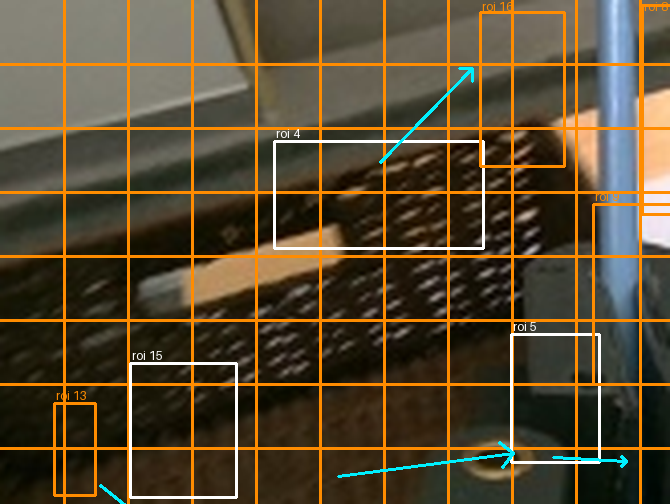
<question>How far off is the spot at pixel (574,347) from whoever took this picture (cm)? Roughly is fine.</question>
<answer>approx. 8 cm</answer>
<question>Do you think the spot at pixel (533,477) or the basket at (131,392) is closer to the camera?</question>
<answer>the spot at pixel (533,477)</answer>
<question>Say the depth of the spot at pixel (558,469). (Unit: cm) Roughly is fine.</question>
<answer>approx. 7 cm</answer>
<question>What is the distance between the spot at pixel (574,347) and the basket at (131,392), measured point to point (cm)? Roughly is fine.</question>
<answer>approx. 34 cm</answer>
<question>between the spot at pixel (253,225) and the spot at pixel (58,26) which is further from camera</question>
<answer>the spot at pixel (58,26)</answer>
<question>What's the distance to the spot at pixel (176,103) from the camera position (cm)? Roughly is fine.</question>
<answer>approx. 155 cm</answer>
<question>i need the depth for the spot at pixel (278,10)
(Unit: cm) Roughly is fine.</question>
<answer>approx. 182 cm</answer>
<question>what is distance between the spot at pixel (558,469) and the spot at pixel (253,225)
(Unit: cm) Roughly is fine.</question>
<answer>approx. 29 cm</answer>
